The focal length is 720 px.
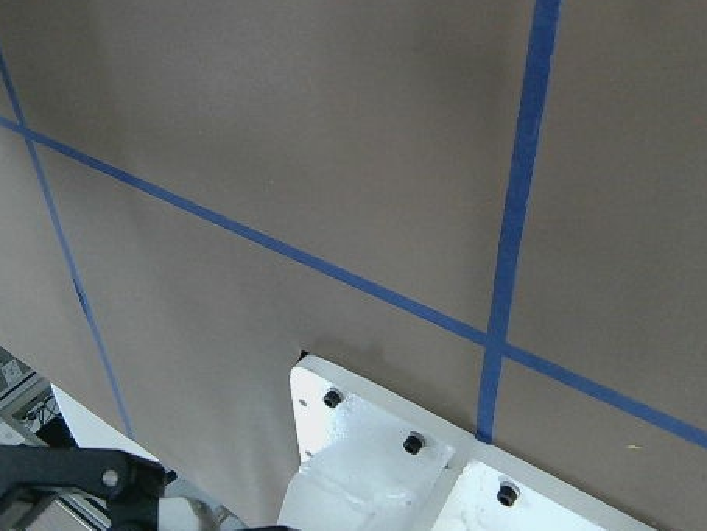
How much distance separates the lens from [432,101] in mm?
308

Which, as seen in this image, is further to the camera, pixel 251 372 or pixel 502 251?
pixel 251 372

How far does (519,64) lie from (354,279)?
17.2cm

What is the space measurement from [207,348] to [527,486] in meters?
0.27

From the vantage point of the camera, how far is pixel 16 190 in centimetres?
62.0

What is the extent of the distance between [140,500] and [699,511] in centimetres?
26.8

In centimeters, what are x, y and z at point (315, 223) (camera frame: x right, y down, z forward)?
(-2.1, -2.4, 40.2)

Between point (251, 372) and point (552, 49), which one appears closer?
point (552, 49)

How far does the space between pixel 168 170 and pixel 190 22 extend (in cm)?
11.8

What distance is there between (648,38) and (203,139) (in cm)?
25.7

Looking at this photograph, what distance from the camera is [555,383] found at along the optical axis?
0.36 m

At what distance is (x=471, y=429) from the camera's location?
425 millimetres

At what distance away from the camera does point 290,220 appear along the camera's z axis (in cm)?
41.4

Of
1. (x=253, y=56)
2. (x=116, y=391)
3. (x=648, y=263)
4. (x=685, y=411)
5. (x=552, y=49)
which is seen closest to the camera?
(x=552, y=49)

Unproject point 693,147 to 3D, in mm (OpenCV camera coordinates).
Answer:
(119, -42, 254)

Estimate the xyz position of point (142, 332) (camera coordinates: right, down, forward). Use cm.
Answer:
(-18.4, 5.8, 62.7)

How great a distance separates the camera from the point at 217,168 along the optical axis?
42.8cm

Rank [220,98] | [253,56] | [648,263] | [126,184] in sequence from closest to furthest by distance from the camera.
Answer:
[648,263], [253,56], [220,98], [126,184]

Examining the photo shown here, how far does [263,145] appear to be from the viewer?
0.39m

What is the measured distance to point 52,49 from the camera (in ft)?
1.51

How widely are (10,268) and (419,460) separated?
0.50 m

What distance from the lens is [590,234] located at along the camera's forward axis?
0.984 ft

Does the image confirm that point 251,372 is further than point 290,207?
Yes
